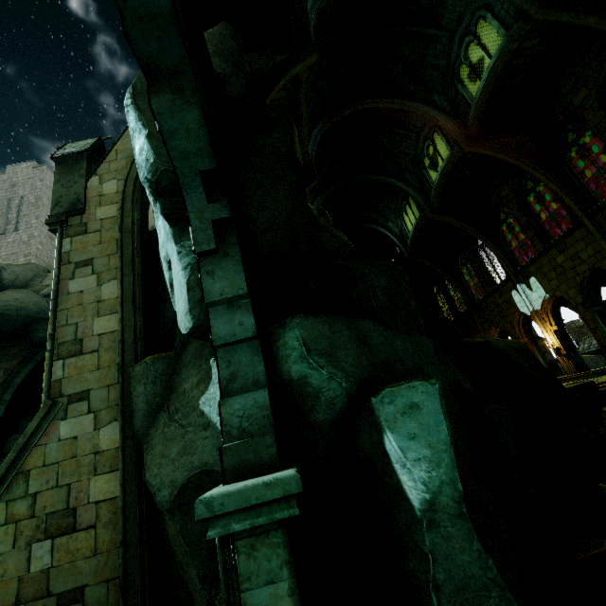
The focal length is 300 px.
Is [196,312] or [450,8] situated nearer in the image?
[196,312]

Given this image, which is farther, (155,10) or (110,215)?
(110,215)

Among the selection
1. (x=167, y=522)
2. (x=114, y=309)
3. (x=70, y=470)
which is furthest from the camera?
(x=114, y=309)

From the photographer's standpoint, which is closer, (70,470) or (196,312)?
(196,312)

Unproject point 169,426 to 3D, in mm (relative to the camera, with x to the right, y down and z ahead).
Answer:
(-2343, 2176, 5336)

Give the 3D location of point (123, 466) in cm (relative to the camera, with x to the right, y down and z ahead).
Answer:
(-336, 306, 568)

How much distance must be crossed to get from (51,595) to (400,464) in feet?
21.3

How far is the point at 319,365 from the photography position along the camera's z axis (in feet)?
12.2

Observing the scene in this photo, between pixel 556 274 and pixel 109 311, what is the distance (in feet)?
70.5

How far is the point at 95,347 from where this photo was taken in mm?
6688

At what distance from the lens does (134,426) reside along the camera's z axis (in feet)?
19.4

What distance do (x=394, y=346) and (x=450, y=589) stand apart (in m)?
2.60

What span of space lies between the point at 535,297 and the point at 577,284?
298cm

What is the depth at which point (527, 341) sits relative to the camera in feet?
69.0

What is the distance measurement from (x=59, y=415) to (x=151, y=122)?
19.4ft

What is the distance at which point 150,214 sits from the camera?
75.0 ft

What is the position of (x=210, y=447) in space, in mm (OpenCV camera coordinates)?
(-1368, 2139, 4488)

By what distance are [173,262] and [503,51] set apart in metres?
17.3

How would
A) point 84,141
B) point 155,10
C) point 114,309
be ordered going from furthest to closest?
1. point 84,141
2. point 114,309
3. point 155,10

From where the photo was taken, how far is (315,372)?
12.2ft

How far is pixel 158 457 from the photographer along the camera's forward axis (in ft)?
16.5

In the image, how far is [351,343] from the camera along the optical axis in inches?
164

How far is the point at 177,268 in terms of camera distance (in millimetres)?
5262
